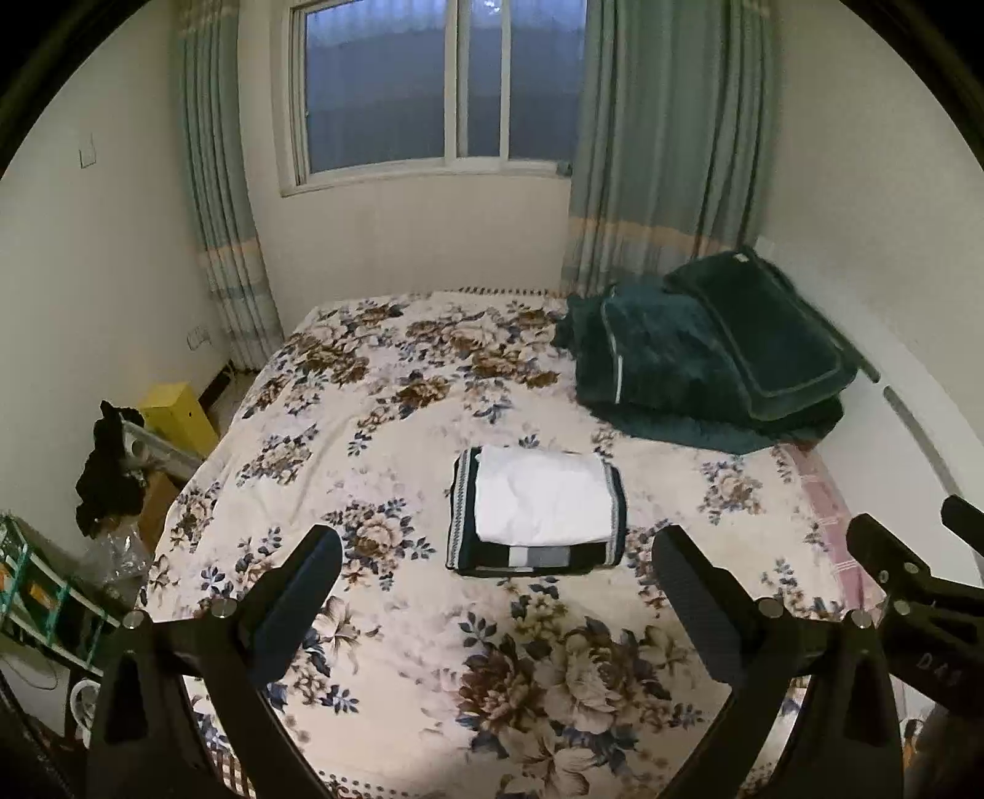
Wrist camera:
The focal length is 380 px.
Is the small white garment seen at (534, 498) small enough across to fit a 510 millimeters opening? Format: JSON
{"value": true}

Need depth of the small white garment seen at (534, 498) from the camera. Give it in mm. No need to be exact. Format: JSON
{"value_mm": 609}

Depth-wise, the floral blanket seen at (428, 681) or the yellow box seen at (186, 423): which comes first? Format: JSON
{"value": "floral blanket"}

